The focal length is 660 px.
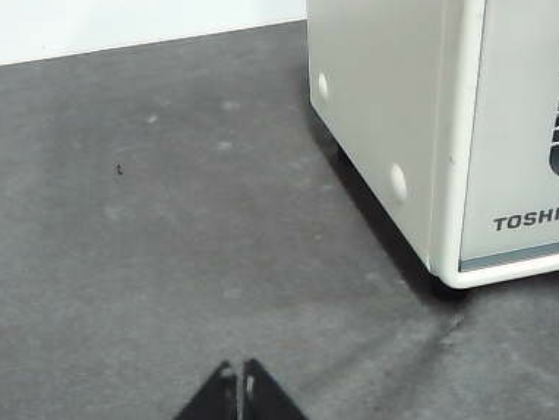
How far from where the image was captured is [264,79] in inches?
23.22

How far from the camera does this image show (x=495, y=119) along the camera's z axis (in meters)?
0.25

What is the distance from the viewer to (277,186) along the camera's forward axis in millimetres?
427

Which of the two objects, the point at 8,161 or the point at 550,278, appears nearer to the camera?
the point at 550,278

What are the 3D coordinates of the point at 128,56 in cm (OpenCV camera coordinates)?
(-15.5, -15.8, 67.7)

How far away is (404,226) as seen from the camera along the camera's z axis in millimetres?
311

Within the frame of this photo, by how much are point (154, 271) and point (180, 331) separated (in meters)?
0.05

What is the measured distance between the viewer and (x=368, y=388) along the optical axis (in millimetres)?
278

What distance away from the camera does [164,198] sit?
0.42 metres

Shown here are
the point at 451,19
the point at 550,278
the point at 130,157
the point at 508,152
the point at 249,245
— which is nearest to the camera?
the point at 451,19

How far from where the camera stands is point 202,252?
0.37 meters

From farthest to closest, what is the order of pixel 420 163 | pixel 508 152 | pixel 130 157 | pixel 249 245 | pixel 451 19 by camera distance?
1. pixel 130 157
2. pixel 249 245
3. pixel 420 163
4. pixel 508 152
5. pixel 451 19

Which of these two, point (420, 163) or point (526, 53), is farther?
point (420, 163)

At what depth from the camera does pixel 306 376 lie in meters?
0.28

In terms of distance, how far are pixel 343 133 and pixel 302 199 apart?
50 mm

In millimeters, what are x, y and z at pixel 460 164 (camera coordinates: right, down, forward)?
(68, -17, 255)

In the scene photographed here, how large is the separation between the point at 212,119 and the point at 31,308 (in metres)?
0.24

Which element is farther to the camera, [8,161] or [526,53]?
[8,161]

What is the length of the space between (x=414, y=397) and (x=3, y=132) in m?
0.41

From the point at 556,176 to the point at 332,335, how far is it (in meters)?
0.12

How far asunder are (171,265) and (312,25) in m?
0.17

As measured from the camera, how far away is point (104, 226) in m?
0.40

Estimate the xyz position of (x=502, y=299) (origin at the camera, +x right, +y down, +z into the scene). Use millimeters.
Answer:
(105, 42, 320)
